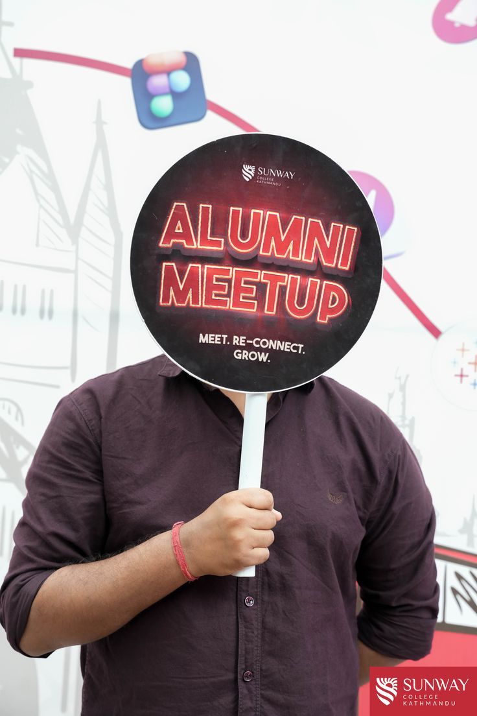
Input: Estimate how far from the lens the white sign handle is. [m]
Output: 1.12
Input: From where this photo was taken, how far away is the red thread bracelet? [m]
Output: 1.14
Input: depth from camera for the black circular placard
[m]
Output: 1.16
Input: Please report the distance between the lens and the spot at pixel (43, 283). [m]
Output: 1.72
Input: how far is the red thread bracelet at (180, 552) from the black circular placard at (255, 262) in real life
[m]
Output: 0.32
